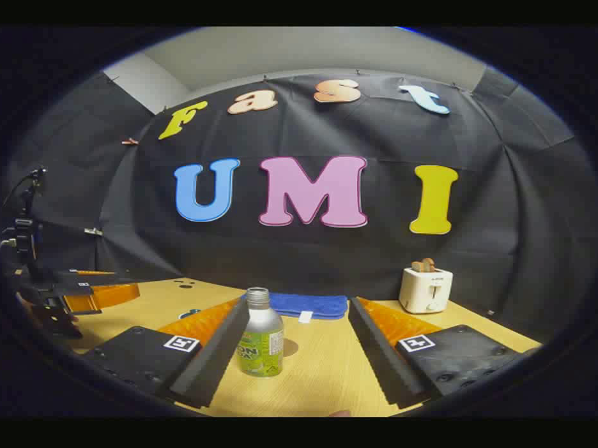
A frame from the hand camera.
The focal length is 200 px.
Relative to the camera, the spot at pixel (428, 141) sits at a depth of 21.4in.
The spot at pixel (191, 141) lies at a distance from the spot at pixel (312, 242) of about 28.5in.
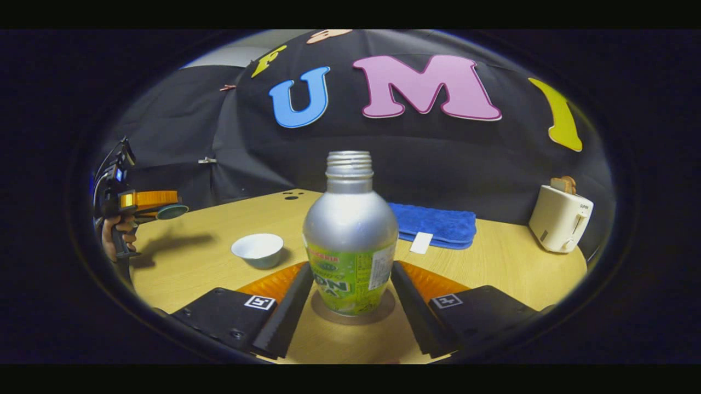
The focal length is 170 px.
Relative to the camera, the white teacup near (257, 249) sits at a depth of 9.3in.
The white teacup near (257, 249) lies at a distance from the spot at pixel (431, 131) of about 19.0in.
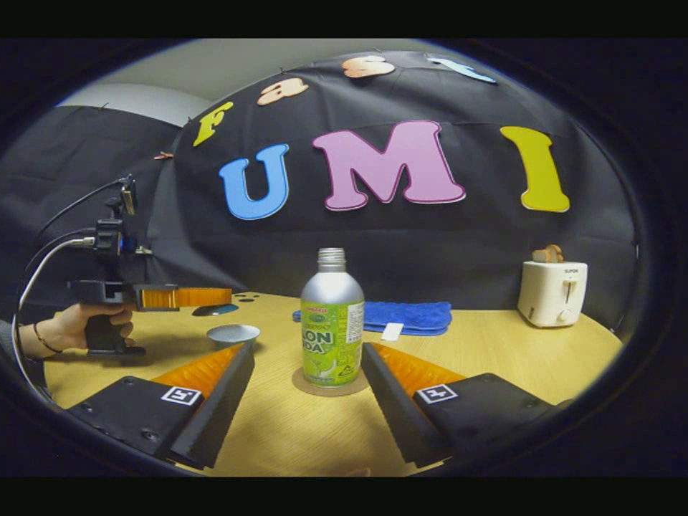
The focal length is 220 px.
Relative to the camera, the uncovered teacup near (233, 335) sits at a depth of 10.8in.
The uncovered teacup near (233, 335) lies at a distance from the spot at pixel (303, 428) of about 8.3in.
